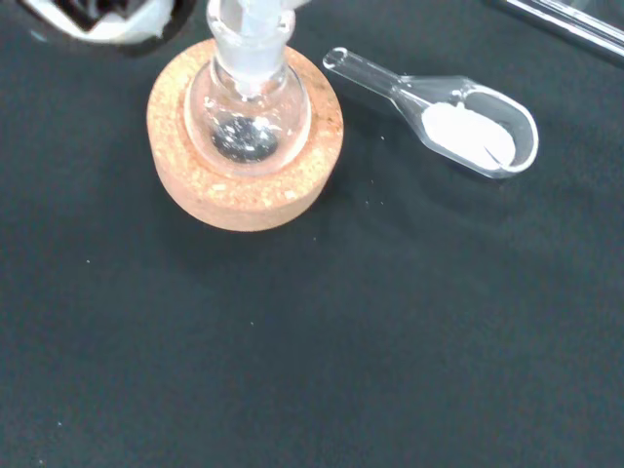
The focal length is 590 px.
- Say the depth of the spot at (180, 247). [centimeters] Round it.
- roughly 25cm
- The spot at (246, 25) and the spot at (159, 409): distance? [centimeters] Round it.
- roughly 14cm
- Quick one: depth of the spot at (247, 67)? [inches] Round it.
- roughly 8in
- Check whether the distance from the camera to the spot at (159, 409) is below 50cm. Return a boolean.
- true
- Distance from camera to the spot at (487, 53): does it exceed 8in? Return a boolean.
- true
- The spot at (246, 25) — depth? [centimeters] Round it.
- roughly 18cm
